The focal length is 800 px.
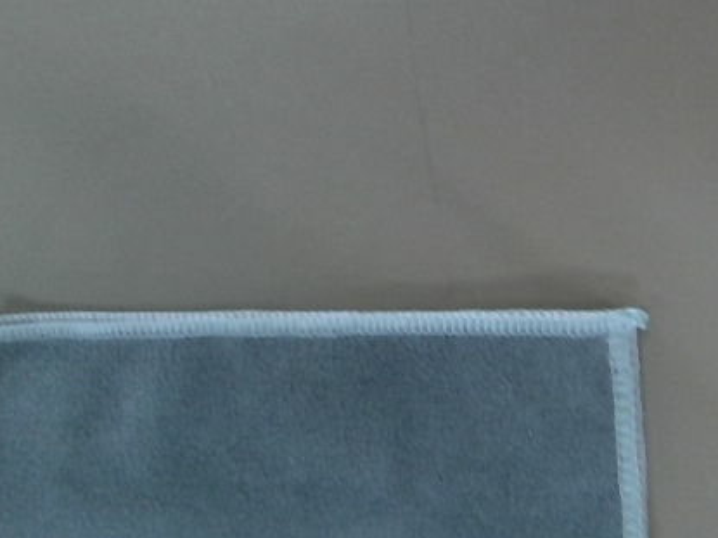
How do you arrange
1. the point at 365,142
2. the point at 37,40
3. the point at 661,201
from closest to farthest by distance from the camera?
the point at 661,201
the point at 365,142
the point at 37,40

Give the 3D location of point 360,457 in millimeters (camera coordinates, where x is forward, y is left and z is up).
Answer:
(266, -1, -61)

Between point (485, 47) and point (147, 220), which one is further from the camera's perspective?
point (147, 220)

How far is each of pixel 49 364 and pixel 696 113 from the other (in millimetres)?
234

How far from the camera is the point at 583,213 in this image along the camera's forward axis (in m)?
0.24

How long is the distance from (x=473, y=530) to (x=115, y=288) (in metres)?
0.15

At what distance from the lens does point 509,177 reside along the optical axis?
0.25 m

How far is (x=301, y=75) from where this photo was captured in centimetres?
25.7

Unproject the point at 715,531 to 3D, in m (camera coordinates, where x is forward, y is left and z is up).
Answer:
(0.251, -0.114, -0.084)

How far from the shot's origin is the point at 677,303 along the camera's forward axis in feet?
0.79

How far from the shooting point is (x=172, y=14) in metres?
0.26

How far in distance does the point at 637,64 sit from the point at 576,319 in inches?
3.13

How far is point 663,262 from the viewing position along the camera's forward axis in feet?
0.79

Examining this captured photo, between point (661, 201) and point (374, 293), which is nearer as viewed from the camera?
point (661, 201)

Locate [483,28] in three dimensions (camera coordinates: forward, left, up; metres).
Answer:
(0.239, -0.038, 0.074)

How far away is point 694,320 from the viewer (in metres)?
0.24

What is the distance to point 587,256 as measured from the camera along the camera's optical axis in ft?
0.80

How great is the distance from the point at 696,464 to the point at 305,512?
0.419 ft

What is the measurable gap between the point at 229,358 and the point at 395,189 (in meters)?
0.08

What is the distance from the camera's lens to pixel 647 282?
0.24m

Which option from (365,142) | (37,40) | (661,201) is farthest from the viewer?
(37,40)

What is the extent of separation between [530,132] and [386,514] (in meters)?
0.13
